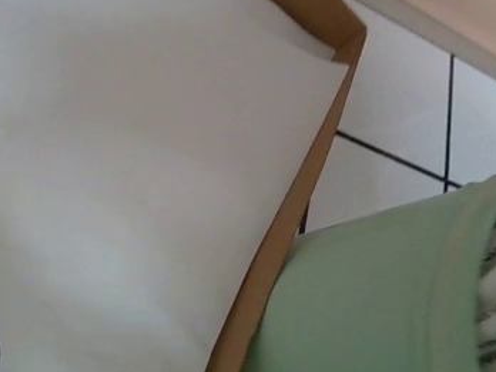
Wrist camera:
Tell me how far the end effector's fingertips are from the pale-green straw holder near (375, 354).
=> Around 69 millimetres to the pale-green straw holder near (375, 354).
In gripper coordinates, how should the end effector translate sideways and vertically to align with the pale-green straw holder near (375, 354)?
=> To line the gripper up with the pale-green straw holder near (375, 354) in its own frame, it should move 29 millimetres to the right and 48 millimetres down.
